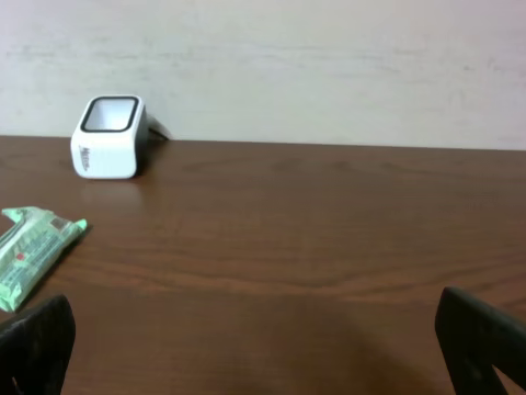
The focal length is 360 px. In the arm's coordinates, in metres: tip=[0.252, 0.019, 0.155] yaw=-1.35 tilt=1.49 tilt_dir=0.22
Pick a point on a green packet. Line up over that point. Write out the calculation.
Green packet: pixel (2, 267)
Spot straight below the gripper: below the picture
Error right in the picture ≈ -0.208 m
Error up in the picture ≈ 0.163 m
Picture right, in the arm's axes = (cos(yaw), sin(yaw)) = (cos(-1.35), sin(-1.35)) = (0.219, -0.976)
Picture up, in the arm's axes = (-sin(yaw), cos(yaw)) = (0.976, 0.219)
Move = error right × picture right + error up × picture up = -0.208 × (0.219, -0.976) + 0.163 × (0.976, 0.219) = (0.114, 0.239) m
Target = tip + move = (0.252, 0.019) + (0.114, 0.239) = (0.366, 0.258) m
Distance to move = √(0.114² + 0.239²) = 0.265 m
Lined up already (within 0.02 m)? 0.265 ≥ 0.02, so no
